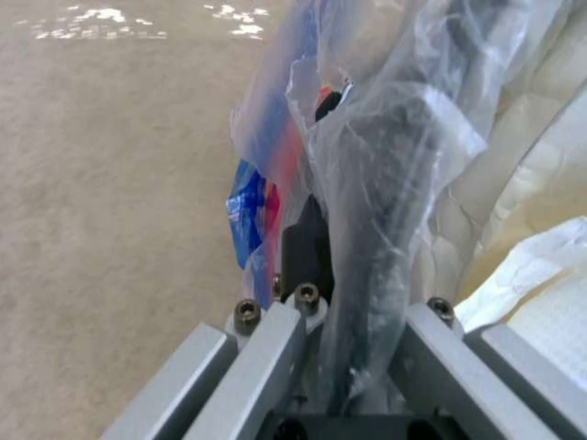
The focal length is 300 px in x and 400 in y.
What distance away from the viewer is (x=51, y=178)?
40.6cm

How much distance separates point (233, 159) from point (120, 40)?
0.21 metres

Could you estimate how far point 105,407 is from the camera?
0.41m

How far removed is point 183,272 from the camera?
1.449ft

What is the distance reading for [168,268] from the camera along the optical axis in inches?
17.25

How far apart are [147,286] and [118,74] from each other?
23.8cm

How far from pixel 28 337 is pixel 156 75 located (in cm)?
31.9

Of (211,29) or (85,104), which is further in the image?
(211,29)

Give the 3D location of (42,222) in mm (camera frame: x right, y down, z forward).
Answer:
(-339, 3, 400)

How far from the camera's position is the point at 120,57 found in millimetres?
440

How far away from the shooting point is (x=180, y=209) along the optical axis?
44.6cm

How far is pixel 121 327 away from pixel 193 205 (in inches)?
6.40

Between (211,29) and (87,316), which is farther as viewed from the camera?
(211,29)

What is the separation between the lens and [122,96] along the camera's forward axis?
1.434 feet

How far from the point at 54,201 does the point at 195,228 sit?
18.8 centimetres

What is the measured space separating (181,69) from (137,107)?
78 mm

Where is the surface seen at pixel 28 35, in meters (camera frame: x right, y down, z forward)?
(-0.370, -0.194, 0.414)

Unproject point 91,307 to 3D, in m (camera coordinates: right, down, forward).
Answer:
(-0.278, 0.092, 0.409)

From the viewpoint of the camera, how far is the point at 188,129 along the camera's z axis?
45.6cm

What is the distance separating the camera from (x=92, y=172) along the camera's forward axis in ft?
1.38
